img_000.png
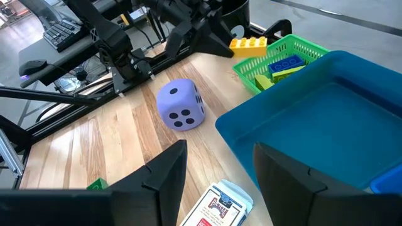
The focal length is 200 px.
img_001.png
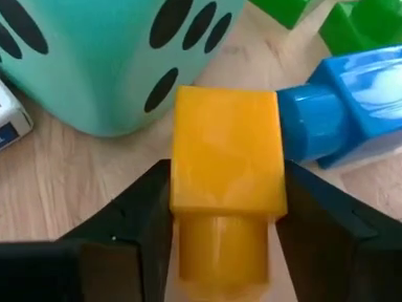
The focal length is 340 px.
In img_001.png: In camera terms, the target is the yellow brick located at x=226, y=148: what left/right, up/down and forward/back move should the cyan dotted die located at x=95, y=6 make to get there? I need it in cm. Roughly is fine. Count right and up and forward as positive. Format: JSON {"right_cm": 3, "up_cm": -3, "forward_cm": 3}
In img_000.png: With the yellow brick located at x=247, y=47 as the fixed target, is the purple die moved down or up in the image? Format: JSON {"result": "up"}
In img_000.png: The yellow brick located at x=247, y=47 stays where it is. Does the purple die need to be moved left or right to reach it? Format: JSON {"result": "right"}
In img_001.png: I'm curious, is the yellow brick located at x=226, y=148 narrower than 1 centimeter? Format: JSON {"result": false}
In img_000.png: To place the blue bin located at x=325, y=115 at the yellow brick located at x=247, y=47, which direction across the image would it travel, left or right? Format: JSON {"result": "left"}
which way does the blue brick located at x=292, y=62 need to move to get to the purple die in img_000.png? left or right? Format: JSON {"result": "left"}
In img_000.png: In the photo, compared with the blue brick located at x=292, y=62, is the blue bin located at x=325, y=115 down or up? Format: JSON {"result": "down"}
